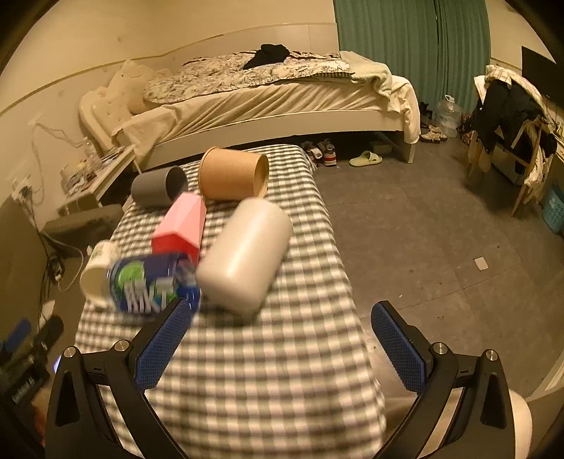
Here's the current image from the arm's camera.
- Along the viewing direction, how far away is the grey cup at (159, 185)?
- 31.5 cm.
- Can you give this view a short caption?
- Cups and other items on a checked cloth in a bedroom
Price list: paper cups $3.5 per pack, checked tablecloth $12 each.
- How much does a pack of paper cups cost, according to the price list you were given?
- $3.5 per pack
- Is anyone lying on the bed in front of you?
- No, nobody is.
- Can you tell how far the cream cup at (243, 254) is from the camera?
- 18.6 cm.
- dist the cream cup at (243, 254) to the spot at (152, 282)?
- 9.4 cm.
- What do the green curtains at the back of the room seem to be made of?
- Fabric
- Please report the distance between the lens and the spot at (152, 282).
- 17.6 cm.
